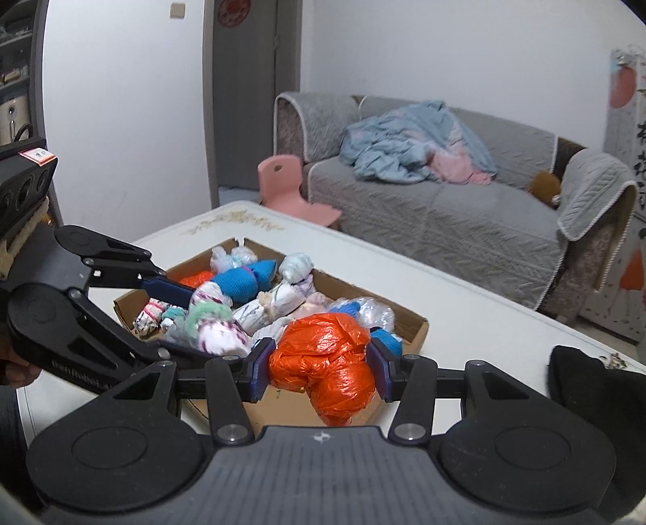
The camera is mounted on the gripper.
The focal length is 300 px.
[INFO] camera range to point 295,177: 133.2 cm
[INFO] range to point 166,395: 7.1 cm
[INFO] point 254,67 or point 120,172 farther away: point 254,67
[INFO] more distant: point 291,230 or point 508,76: point 508,76
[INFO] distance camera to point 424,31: 124.4 cm
